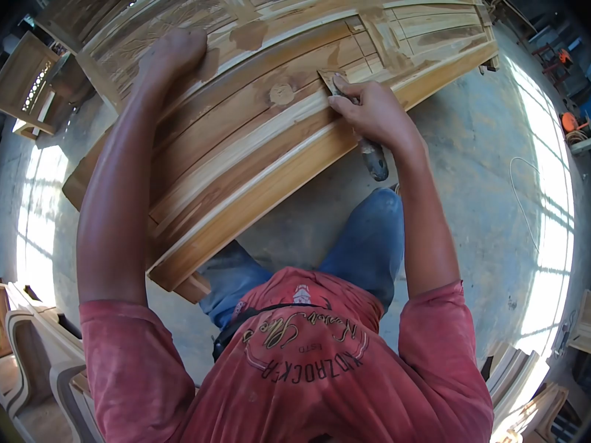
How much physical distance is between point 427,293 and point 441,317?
0.050m

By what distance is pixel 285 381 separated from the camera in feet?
0.691

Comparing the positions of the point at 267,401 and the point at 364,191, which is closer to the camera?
the point at 267,401

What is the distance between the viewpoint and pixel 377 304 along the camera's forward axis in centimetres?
48.3

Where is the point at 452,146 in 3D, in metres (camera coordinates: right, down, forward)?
(0.759, -0.372, 0.869)

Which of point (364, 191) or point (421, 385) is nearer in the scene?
point (421, 385)

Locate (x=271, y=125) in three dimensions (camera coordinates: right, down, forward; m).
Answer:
(-0.033, -0.135, 0.298)

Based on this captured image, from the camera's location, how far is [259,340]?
11.80 inches

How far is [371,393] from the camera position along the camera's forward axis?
0.178 meters

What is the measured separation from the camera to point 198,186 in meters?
0.296

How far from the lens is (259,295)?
504 mm

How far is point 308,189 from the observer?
82.9cm

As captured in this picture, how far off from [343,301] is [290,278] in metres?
0.143

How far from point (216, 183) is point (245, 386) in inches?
10.46

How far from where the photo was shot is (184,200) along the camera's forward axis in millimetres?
295

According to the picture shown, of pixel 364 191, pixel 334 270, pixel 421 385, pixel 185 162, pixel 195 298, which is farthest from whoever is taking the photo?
pixel 364 191

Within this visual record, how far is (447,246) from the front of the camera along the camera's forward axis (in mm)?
248

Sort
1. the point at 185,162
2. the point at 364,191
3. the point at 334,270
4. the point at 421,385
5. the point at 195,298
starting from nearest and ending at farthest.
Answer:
the point at 421,385 < the point at 185,162 < the point at 195,298 < the point at 334,270 < the point at 364,191

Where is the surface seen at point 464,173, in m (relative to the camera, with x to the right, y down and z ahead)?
(0.817, -0.243, 0.862)

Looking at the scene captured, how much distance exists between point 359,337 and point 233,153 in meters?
0.318

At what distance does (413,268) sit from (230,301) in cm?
40.1

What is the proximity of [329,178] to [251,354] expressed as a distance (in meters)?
0.688
